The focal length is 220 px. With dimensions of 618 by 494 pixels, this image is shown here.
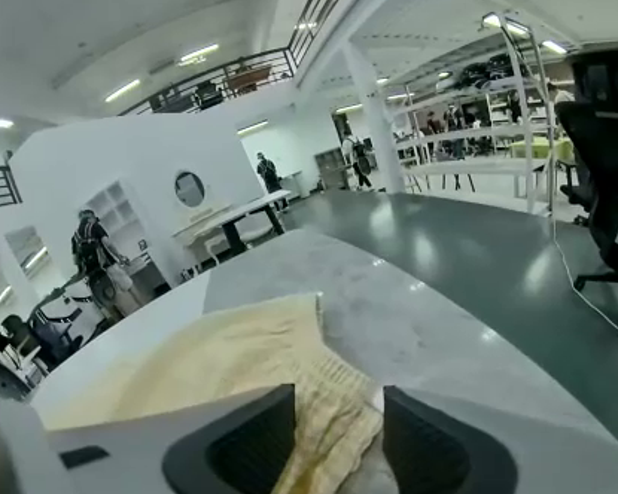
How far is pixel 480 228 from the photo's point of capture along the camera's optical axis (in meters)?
1.61

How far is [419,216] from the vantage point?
2.30 metres

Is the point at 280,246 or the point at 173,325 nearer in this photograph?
the point at 173,325

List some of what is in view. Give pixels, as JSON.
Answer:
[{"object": "ribbed waistband", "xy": [311, 441]}]

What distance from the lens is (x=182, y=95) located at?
14.816 ft

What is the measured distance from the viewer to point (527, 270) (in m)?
0.99

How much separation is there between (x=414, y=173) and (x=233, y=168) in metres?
2.79

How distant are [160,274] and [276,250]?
4093mm

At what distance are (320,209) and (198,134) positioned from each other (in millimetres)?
2462

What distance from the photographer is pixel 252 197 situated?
374.0 centimetres

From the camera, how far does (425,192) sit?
327.2 cm

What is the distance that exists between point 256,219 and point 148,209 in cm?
176.8

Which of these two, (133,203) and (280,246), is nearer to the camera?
(280,246)

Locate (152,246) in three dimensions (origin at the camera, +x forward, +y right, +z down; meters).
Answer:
(3.343, -2.524, -0.064)

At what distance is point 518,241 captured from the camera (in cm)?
124.6

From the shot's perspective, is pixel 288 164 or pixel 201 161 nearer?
pixel 201 161

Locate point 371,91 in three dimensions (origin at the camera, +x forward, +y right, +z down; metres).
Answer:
(2.801, 0.809, -2.198)

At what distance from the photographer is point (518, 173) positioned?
1490 mm
